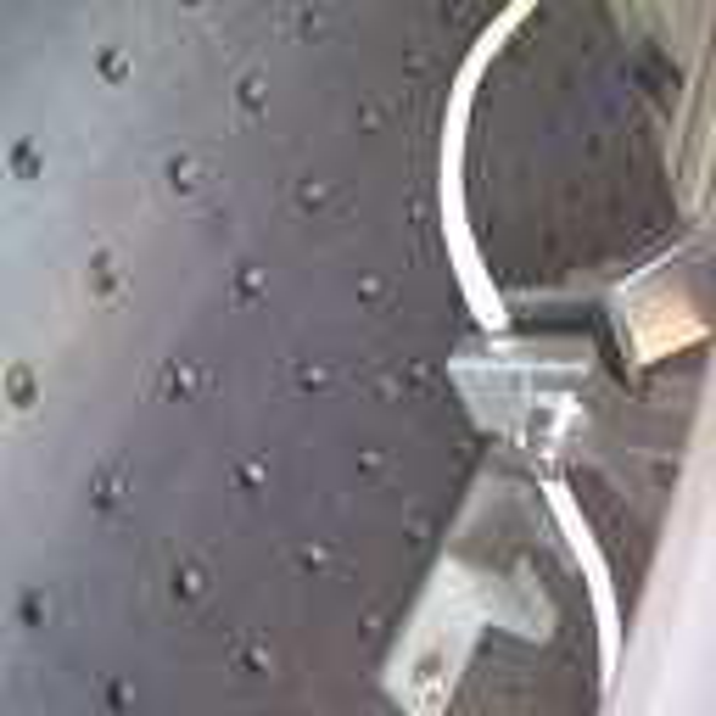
farther from camera (the surface at (282, 47) vs the surface at (455, 606)) = The surface at (455, 606).
the surface at (159, 483) depth = 12.7 cm.
point-to-point distance the surface at (455, 606)–the grey fixture seen at (478, 601) = 0.8 cm.
